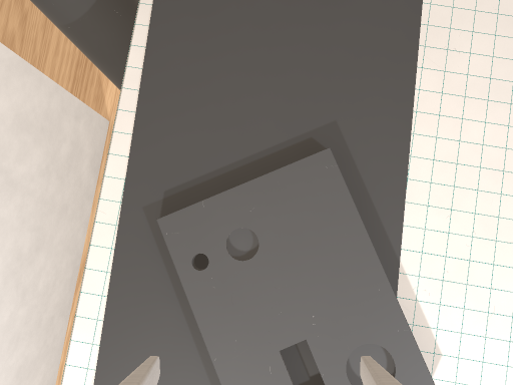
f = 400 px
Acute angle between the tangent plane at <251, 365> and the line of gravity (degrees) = 90 deg
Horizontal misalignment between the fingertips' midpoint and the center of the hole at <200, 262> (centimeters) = 5.2 centimeters
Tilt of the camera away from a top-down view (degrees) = 6 deg
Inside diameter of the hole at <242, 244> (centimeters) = 2.4 centimeters
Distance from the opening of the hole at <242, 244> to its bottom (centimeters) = 0.3 centimeters
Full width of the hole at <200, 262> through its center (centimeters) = 1.2 centimeters
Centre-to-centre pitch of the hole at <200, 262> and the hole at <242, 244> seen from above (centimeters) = 3.3 centimeters
